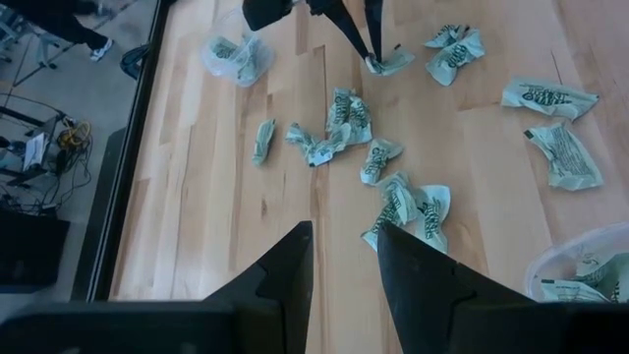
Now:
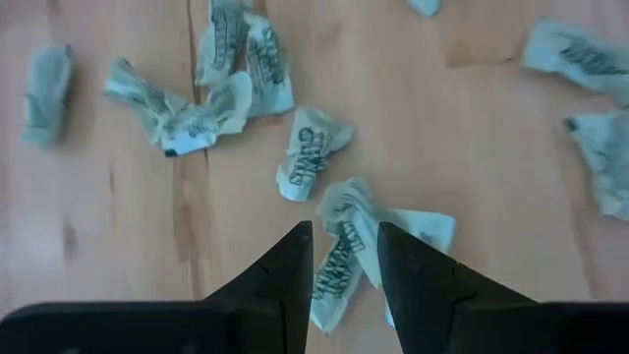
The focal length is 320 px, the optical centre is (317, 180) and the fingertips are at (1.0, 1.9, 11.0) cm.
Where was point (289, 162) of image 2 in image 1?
[366, 165]
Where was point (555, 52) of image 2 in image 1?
[519, 95]
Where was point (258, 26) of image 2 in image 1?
[355, 101]
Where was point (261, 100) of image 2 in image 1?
[355, 136]
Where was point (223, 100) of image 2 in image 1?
[337, 137]
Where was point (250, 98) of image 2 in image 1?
[349, 134]
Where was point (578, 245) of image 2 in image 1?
[539, 204]
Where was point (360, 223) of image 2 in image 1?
[399, 192]
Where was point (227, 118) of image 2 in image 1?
[338, 144]
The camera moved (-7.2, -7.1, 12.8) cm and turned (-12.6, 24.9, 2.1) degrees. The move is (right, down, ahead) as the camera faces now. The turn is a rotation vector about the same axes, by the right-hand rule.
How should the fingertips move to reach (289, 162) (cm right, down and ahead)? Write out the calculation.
Match in image 1: (366, 165)
Lens distortion: small
Corrected for the turn = (366, 165) rotated by (12.6, -24.9, -2.1) degrees = (221, 91)
Disparity in y = 91 - 162 = -71 px
Pixels from centre = 91 - 180 = -89 px
Depth = (focal length · move down - pixels from centre · move ahead) / disparity = (320 · (-7.1) - (-89) · 12.8) / (-71) = (-2272 - (-1139.2)) / (-71) = -1132.8 / (-71) = 16.0 cm
Right of the camera = (x - centre x) · depth / focal length = (289 - 317) · 16.0 / 320 = -1.4 cm
Down from the camera = (y - centre y) · depth / focal length = (162 - 180) · 16.0 / 320 = -0.9 cm
From the fingertips = (right, down, depth) - fingertips = (-1.4, -0.9, 16.0) - (1.0, 1.9, 11.0) = (-2.4, -2.8, 5.0) cm
Between the fingers? no
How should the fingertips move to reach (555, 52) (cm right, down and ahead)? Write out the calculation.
Match in image 1: (519, 95)
Lens distortion: small
Corrected for the turn = (519, 95) rotated by (12.6, -24.9, -2.1) degrees = (362, 29)
Disparity in x = 362 - 555 = -193 px
Pixels from centre = 362 - 317 = 45 px
Depth = (focal length · move right - pixels from centre · move ahead) / disparity = (320 · (-7.2) - 45 · 12.8) / (-193) = (-2304 - 576) / (-193) = -2880 / (-193) = 14.9 cm
Right of the camera ≈ 11.3 cm
Down from the camera ≈ -6.0 cm
From the fingertips = (right, down, depth) - fingertips = (11.3, -6.0, 14.9) - (1.0, 1.9, 11.0) = (10.3, -7.9, 3.9) cm
Between the fingers? no
